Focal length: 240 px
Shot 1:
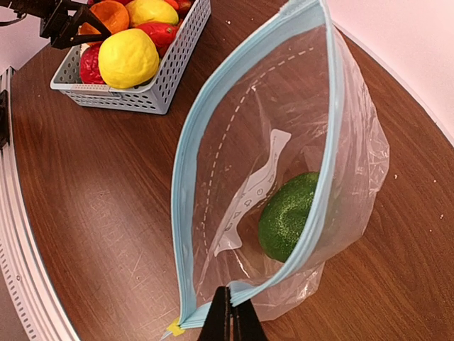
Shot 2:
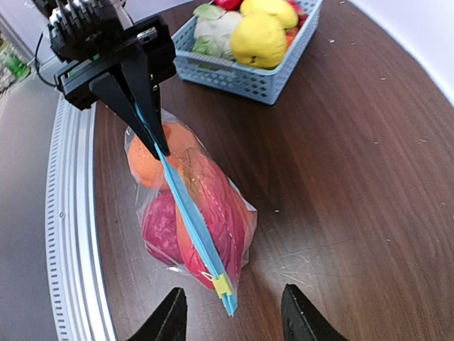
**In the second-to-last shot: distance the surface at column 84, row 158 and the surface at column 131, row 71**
191 mm

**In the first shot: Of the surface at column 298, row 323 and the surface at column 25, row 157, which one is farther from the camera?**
The surface at column 25, row 157

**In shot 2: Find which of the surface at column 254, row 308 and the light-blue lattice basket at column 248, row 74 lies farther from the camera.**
The light-blue lattice basket at column 248, row 74

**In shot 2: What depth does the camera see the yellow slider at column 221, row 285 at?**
128 mm

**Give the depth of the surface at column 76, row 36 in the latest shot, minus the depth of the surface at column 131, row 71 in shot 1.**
-154 mm

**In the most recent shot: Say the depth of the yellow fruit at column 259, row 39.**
265 mm

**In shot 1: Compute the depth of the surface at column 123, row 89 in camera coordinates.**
273 mm

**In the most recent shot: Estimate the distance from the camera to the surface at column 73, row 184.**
377 mm

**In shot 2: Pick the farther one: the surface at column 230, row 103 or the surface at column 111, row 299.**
The surface at column 230, row 103

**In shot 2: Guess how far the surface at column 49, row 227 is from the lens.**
348 mm

